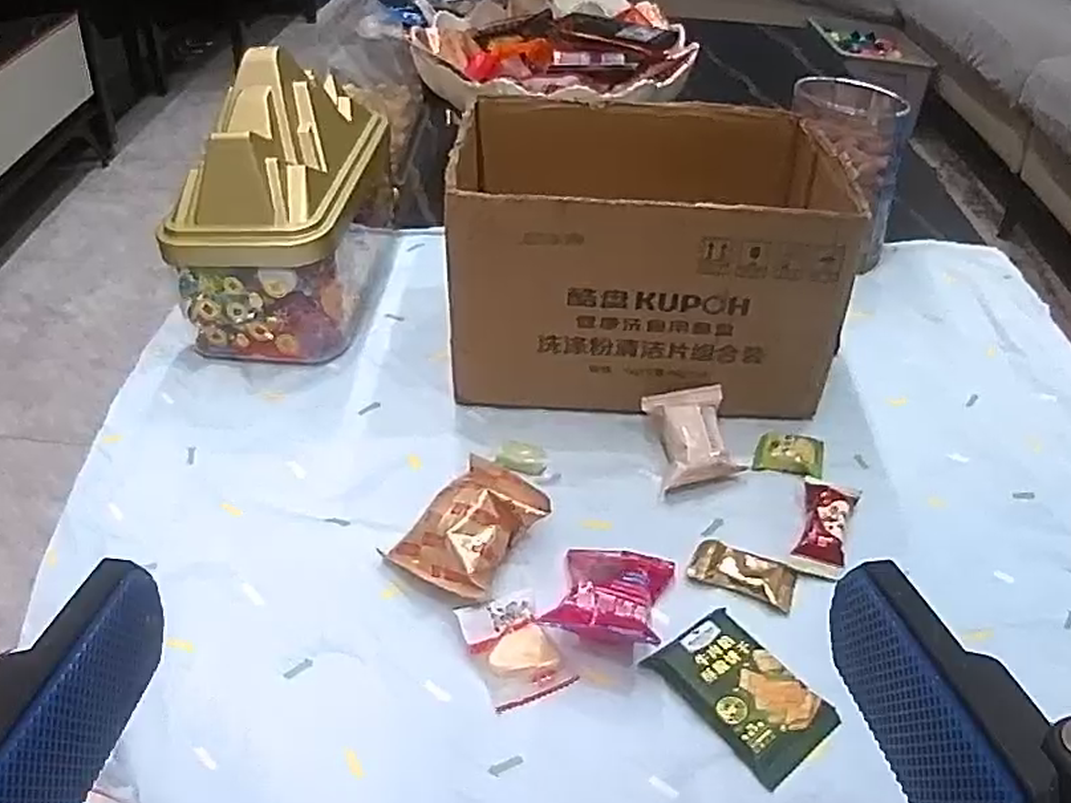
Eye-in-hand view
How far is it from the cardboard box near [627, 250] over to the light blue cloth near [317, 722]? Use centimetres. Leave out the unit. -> 28.6
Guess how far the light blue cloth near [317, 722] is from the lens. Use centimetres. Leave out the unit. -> 34.3
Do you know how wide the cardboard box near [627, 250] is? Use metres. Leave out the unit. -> 0.228
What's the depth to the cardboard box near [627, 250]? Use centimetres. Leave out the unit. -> 43.1
